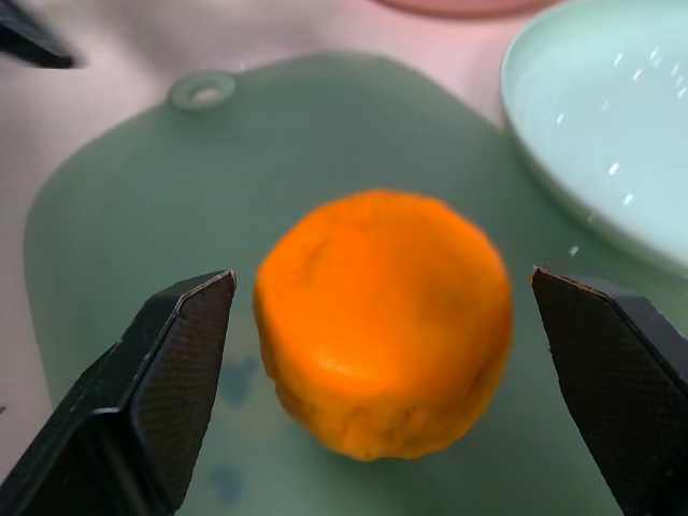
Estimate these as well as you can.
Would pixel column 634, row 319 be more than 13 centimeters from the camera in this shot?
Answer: No.
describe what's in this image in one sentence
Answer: A lumpy orange round object sits between two black gripper fingers over a green mat, with a pale mint dish at the upper right.
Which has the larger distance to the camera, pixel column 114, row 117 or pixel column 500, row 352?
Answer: pixel column 114, row 117
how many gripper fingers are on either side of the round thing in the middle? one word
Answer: Two
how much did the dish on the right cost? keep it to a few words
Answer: Can't tell from a photo.
